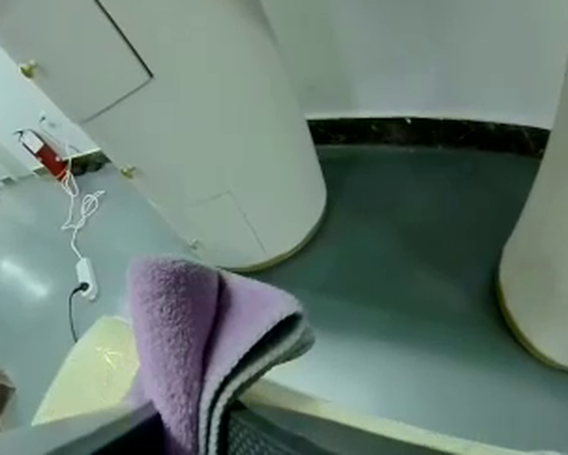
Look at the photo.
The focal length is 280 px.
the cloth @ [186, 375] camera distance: 8.0 centimeters
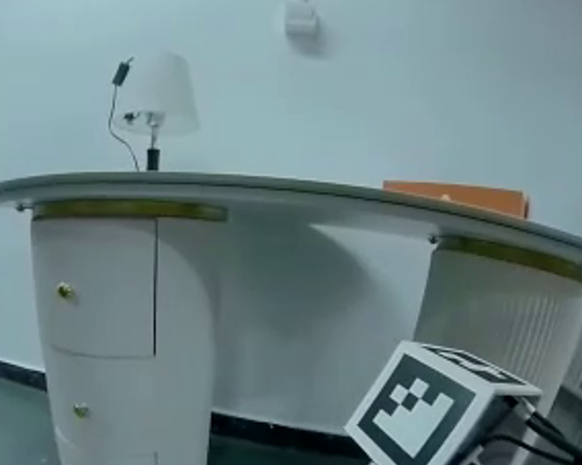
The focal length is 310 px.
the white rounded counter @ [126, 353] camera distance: 40.6 centimeters
